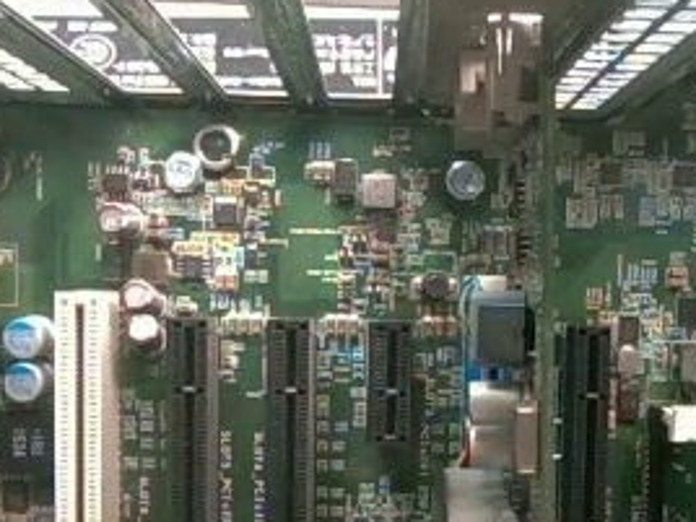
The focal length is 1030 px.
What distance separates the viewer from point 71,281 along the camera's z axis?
21.8 centimetres

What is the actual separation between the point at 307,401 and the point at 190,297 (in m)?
0.03

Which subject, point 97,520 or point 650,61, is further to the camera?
point 97,520

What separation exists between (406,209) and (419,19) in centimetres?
7.7

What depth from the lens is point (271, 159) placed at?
0.22 m

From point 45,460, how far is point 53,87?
0.08m

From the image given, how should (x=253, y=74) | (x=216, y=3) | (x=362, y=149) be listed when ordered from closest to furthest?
1. (x=216, y=3)
2. (x=253, y=74)
3. (x=362, y=149)

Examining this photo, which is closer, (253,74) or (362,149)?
(253,74)

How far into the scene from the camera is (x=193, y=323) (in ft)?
0.70

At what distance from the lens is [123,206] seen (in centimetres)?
21.7

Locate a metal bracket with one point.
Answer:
(499, 50)

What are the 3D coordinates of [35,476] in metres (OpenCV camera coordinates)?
(-0.065, 0.045, 0.216)

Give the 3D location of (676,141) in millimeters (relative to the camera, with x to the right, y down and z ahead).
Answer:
(70, -25, 215)

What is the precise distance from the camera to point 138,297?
209 millimetres

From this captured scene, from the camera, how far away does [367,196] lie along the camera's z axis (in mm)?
216

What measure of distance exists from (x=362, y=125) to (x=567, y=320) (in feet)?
0.20

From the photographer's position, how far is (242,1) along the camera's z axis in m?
0.14

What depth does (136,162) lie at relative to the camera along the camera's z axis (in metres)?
0.22
